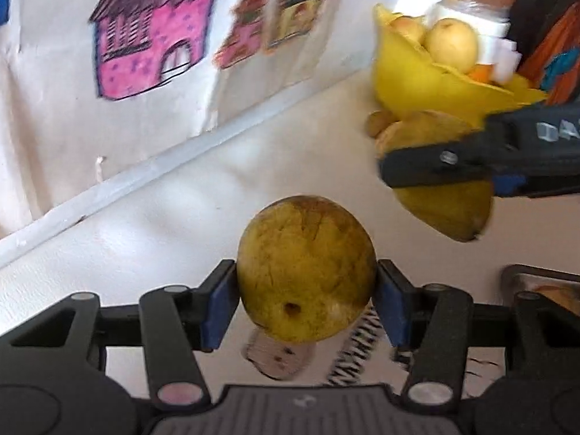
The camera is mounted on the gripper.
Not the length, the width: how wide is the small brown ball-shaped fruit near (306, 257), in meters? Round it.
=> My estimate is 0.05m.
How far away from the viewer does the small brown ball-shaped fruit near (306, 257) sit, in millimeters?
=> I'd estimate 126mm.
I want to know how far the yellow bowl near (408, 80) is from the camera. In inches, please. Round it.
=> That's 17in.
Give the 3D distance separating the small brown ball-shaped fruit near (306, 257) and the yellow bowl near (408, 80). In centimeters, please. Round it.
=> They're about 33cm apart.
